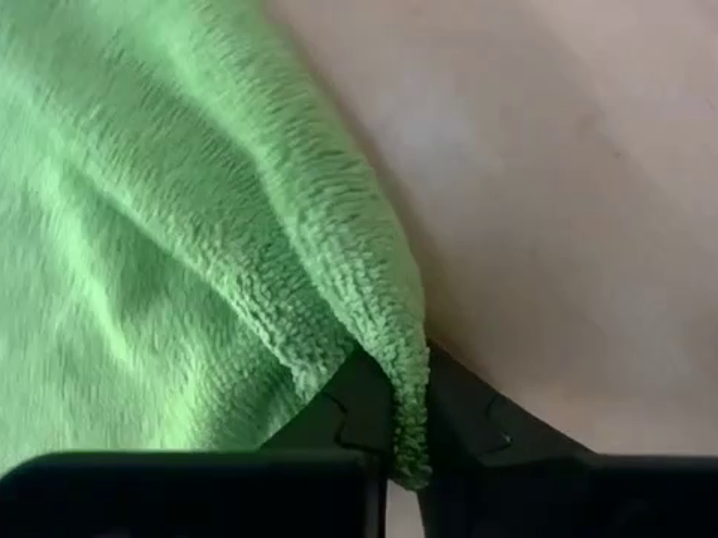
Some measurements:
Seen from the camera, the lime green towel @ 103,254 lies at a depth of 12 centimeters.
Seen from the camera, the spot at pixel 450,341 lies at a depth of 9 centimeters.
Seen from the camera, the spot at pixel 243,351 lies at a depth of 11 centimeters.
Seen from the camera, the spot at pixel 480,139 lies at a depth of 9 centimeters.
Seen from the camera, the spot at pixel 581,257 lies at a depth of 9 centimeters.
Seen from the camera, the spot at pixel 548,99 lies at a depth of 8 centimeters.
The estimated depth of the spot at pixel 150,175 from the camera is 11 centimeters.
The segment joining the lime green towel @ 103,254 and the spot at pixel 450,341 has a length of 8 centimeters.
